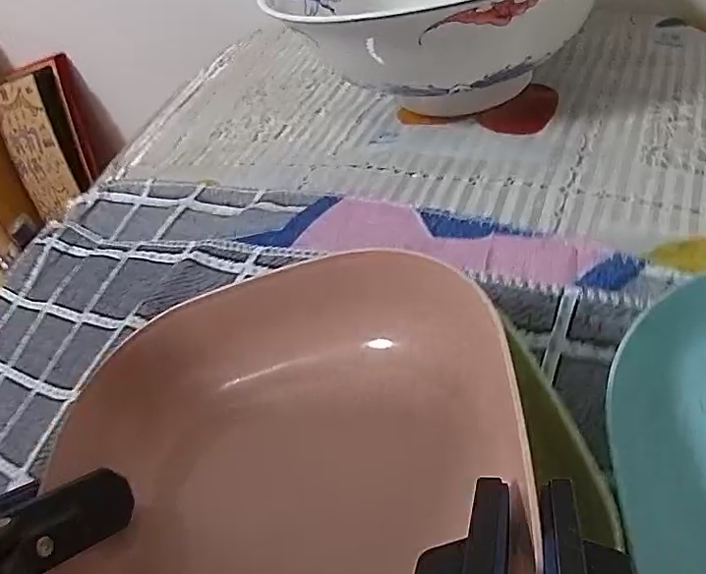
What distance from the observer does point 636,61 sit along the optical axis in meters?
0.291

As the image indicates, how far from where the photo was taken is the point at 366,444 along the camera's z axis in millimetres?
156

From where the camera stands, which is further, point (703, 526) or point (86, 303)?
point (86, 303)

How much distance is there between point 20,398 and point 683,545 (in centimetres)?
27.3

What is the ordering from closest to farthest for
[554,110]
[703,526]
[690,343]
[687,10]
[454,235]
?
[703,526], [690,343], [454,235], [554,110], [687,10]

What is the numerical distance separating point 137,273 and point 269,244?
0.243 ft

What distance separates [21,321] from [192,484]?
0.631 feet

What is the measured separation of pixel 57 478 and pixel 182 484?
0.041 m

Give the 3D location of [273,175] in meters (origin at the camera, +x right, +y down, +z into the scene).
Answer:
(-0.042, -0.056, 0.306)

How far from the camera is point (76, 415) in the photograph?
0.584ft

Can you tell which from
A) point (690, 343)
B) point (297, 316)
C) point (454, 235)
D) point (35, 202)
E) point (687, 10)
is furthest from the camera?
point (35, 202)

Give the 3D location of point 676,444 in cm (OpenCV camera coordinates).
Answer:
(8.8, 4.3, 14.5)

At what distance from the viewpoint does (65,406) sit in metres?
0.222

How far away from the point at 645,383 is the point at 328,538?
0.309 feet

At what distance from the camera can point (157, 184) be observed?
1.098ft

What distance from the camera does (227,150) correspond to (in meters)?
0.341

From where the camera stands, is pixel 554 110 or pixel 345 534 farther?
pixel 554 110

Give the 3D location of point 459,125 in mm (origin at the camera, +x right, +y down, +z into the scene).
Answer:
(50, -80, 290)

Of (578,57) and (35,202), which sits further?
(35,202)

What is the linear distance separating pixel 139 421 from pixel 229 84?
0.925 feet

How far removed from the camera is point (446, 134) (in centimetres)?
28.8

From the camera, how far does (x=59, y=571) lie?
0.147 metres

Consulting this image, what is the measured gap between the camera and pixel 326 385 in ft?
0.578
